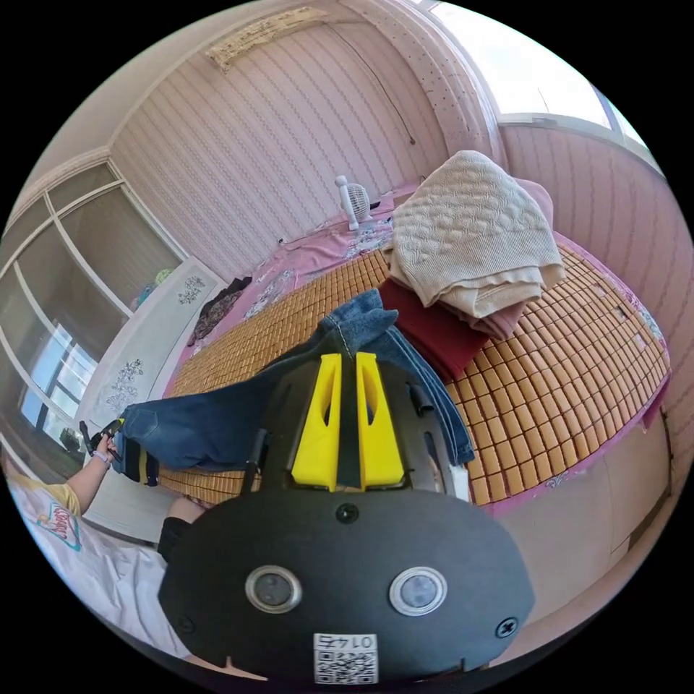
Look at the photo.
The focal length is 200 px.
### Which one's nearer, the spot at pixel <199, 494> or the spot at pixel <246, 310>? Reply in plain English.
The nearer one is the spot at pixel <199, 494>.

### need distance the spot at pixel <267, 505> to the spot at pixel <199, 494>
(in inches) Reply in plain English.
Best guess: 29.2 inches.

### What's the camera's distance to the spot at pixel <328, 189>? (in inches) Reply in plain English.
Depth: 58.0 inches.

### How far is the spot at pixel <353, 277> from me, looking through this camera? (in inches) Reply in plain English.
29.0 inches from the camera.

